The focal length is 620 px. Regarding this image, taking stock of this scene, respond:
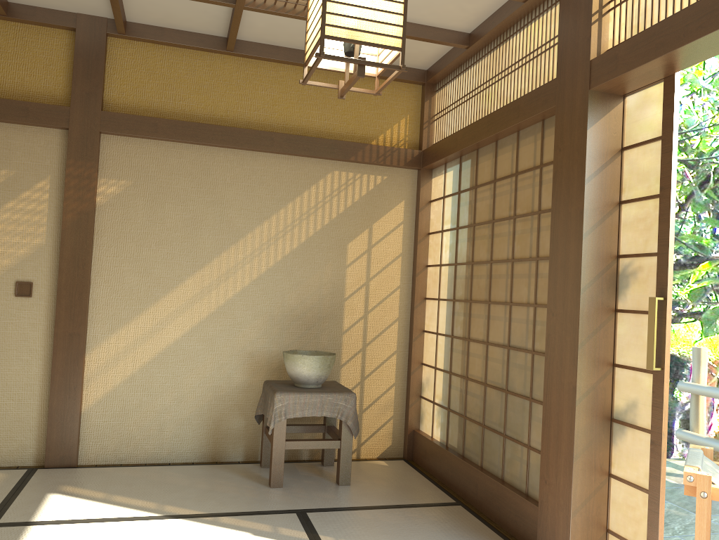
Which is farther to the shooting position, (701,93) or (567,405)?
(701,93)

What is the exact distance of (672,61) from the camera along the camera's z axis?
2.47 m

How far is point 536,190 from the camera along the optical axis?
339 cm

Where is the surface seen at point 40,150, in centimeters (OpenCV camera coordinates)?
(-212, -79, 413)

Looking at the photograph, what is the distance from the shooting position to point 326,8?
153 centimetres

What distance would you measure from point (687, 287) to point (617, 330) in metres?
6.00

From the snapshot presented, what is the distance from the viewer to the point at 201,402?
173 inches

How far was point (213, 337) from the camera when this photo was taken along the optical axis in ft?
14.5

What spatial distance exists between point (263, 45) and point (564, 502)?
354 cm

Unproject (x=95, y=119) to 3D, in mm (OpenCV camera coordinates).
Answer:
(-1761, -1001, 4158)

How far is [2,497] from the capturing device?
3451 millimetres

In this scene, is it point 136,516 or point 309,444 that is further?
point 309,444

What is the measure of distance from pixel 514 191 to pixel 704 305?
559cm

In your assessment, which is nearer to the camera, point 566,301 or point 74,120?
point 566,301

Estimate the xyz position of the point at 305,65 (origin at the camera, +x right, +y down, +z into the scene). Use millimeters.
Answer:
(-150, -566, 1721)

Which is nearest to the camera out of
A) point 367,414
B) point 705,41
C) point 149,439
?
point 705,41

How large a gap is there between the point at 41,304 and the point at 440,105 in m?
3.16

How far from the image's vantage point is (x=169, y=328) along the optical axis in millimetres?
4335

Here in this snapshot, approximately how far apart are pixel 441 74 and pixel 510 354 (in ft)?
7.33

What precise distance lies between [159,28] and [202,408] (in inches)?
104

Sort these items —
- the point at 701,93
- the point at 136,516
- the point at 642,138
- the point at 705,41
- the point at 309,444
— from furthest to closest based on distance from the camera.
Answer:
the point at 701,93, the point at 309,444, the point at 136,516, the point at 642,138, the point at 705,41

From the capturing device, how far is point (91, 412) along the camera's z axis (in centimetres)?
418

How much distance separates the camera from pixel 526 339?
3.39 meters
